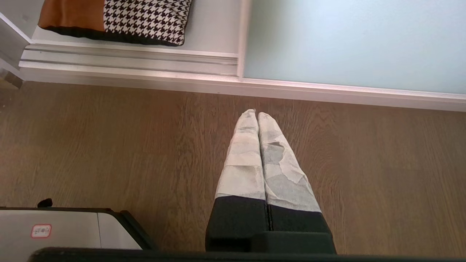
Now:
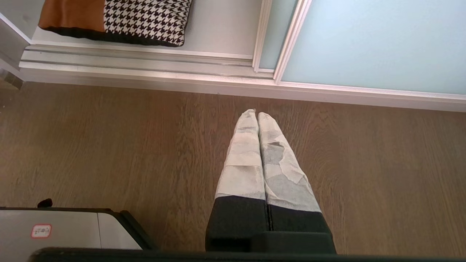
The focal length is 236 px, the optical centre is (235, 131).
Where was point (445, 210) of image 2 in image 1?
[446, 210]
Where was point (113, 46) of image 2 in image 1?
[113, 46]
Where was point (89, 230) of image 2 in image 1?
[88, 230]
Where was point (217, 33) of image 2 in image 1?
[217, 32]
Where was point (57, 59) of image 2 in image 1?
[57, 59]
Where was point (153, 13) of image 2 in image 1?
[153, 12]
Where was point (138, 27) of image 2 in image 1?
[138, 26]
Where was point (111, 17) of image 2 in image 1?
[111, 16]
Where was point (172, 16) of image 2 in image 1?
[172, 16]
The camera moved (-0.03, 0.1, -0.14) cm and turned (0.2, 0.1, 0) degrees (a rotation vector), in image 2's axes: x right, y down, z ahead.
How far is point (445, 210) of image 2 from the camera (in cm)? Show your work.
In image 1: (446, 210)
Lens distortion: small
Without the rotation = (446, 210) rotated by (-0.2, -0.1, 0) degrees = (446, 211)
Shift in x = 446 - 445 = 1 px, too small to triangulate
Depth by eye ~ 75.2 cm
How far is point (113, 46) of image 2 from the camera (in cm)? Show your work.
In image 1: (113, 46)
Lens distortion: small
Without the rotation = (113, 46) rotated by (-0.2, -0.1, 0) degrees = (113, 47)
Shift in y = 47 - 46 = 1 px, too small to triangulate
Depth by eye ~ 77.4 cm
